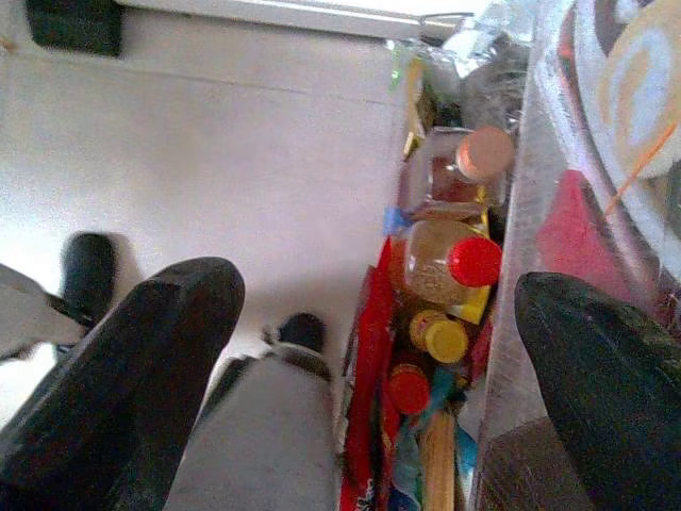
Prompt: what depth is the point at x=363, y=152 at
In cm, please. Answer in JSON.
Response: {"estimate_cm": 66.1}

Prompt: If I'm looking through this camera, how far away is the point at x=302, y=96, in cm? Answer in JSON.
Response: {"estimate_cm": 65.1}

Prompt: I need to know: is the point at x=40, y=190 nearer the camera than the point at x=546, y=292 is? Answer in JSON.
Response: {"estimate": false}

Prompt: Could you work out the distance between the point at x=78, y=148 and the point at x=302, y=96, in cm? Answer in JSON.
Response: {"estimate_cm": 33.2}

Prompt: How far is the point at x=40, y=190 away from the point at x=546, y=292, in cm? Answer in JSON.
Response: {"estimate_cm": 70.3}

Prompt: Guess how far the point at x=178, y=51 is from the lens. In cm, please. Answer in JSON.
Response: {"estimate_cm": 63.1}

